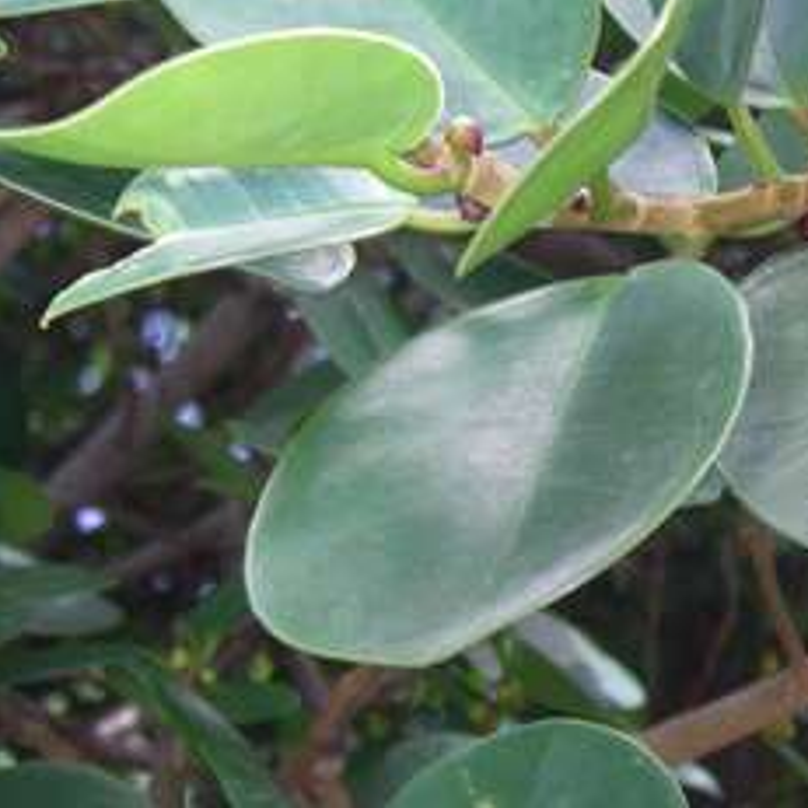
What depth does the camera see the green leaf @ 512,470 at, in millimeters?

266 mm

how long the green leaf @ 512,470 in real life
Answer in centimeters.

5.2 cm

